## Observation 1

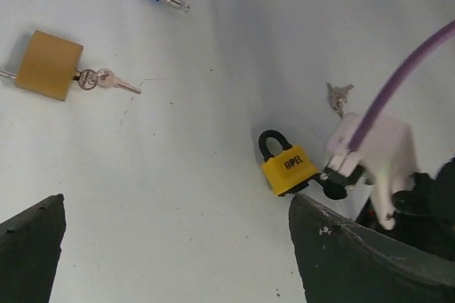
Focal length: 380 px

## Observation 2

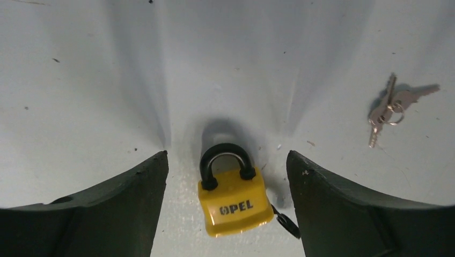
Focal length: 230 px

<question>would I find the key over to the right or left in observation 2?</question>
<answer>Right</answer>
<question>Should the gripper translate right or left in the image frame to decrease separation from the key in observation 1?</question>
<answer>Left</answer>
